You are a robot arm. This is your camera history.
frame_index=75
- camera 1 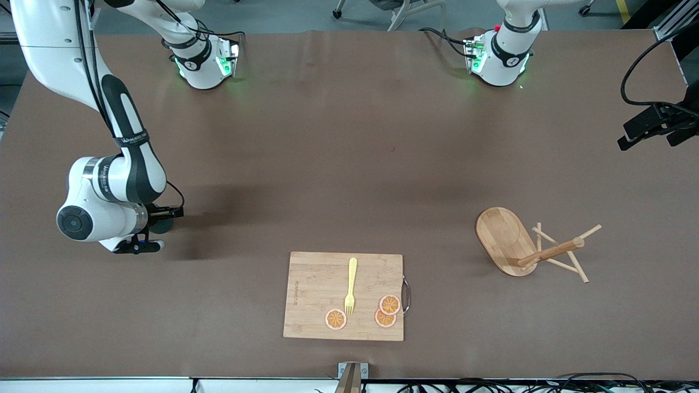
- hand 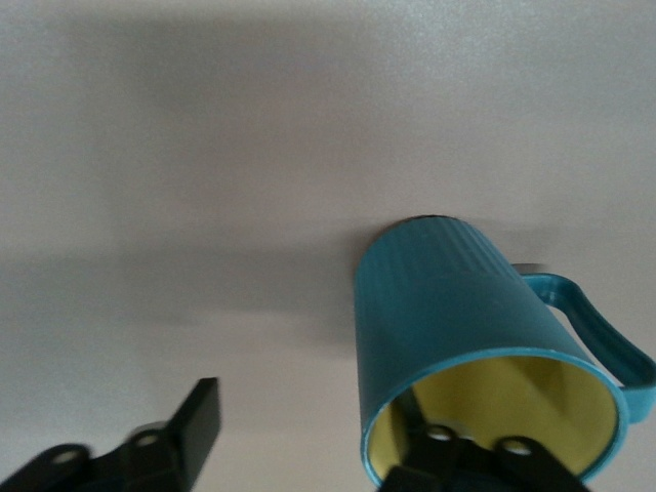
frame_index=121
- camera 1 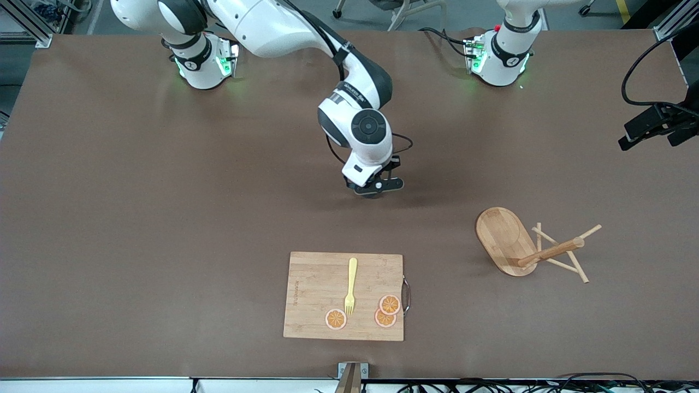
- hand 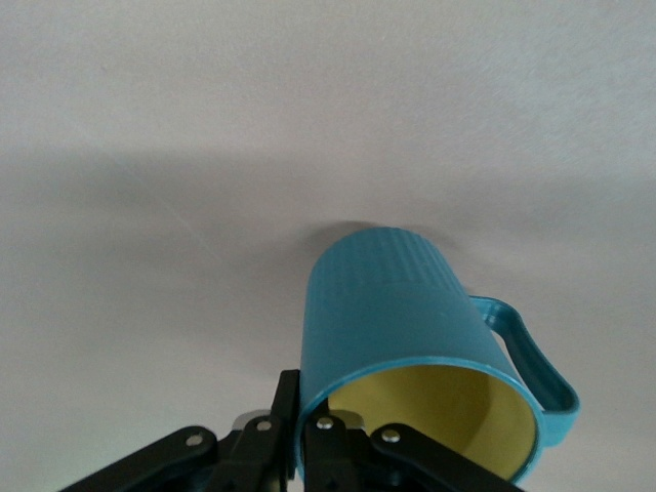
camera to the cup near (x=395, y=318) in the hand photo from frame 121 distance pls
12.4 centimeters.
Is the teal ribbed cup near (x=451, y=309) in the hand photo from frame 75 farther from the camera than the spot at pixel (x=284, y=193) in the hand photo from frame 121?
No.
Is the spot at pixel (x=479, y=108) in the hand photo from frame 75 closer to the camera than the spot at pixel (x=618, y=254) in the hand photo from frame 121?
Yes.
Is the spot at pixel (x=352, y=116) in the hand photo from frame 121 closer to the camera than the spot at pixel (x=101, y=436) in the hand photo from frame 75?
Yes.
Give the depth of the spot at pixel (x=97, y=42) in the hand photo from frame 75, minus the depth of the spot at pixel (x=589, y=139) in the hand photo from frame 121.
-5.1 centimeters.
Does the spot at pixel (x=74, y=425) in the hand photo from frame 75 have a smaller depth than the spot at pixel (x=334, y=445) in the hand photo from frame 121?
No.
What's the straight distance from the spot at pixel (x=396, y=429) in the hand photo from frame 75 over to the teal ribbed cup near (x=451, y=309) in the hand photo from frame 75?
5.0 centimeters.
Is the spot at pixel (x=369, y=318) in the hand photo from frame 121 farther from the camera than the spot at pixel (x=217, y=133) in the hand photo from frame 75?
No.
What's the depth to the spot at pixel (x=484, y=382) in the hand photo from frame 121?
15.5 centimeters.
